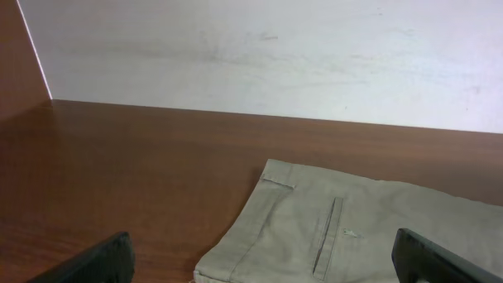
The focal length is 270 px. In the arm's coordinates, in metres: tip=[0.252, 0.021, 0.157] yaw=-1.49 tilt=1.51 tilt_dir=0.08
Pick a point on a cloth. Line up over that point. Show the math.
Cloth: pixel (306, 245)
Spot straight below the gripper: below the image
Offset right in the image: about 0.056 m
Offset up in the image: about 0.147 m
Image right, in the arm's axes = (cos(yaw), sin(yaw)) = (cos(-1.49), sin(-1.49)) = (0.081, -0.997)
Image up, in the arm's axes = (-sin(yaw), cos(yaw)) = (0.997, 0.081)
Move = offset right * image right + offset up * image up = 0.056 * (0.081, -0.997) + 0.147 * (0.997, 0.081) = (0.151, -0.044) m
Target = tip + move = (0.252, 0.021) + (0.151, -0.044) = (0.403, -0.023) m
Length of the move = sqrt(0.151^2 + (-0.044)^2) = 0.157 m
Lined up already (within 0.02 m)? 0.157 >= 0.02, so no
